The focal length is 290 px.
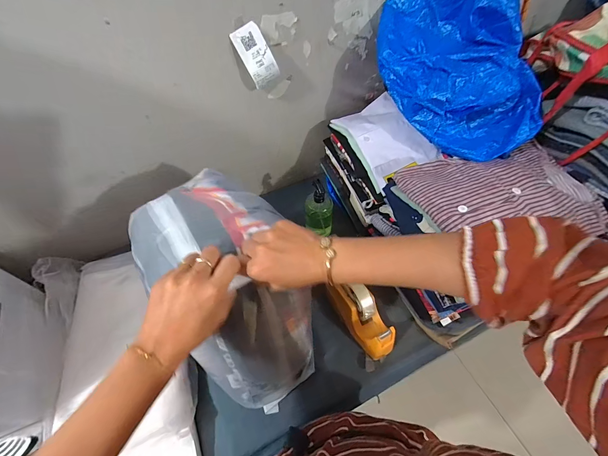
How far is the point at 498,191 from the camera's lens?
0.491 meters

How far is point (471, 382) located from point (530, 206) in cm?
123.2

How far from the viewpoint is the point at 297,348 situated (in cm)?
52.5

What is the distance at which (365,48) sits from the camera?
2.256ft

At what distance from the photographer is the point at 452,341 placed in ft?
2.065

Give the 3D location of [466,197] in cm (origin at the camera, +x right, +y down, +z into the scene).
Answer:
(28.1, -5.2, 49.9)

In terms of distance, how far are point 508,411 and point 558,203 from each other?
1.174m

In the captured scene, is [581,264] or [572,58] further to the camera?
[572,58]

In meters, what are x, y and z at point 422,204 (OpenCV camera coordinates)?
(0.215, -0.043, 0.524)

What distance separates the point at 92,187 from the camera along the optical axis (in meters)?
0.668

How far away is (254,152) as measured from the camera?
77.7 cm

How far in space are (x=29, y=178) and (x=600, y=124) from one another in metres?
1.153

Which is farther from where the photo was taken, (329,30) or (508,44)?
(329,30)

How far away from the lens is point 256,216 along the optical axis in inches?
16.63

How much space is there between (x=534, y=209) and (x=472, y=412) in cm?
133.3

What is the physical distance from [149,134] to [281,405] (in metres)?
0.625

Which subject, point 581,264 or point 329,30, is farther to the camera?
point 329,30

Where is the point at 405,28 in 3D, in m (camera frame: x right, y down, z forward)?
(0.216, -0.422, 0.613)

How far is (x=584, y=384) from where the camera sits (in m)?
0.222

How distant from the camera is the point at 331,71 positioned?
69.2cm

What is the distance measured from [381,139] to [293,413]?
61.2 centimetres

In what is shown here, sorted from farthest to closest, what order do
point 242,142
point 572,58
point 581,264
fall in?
point 242,142
point 572,58
point 581,264

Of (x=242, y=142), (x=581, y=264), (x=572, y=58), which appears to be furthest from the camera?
(x=242, y=142)
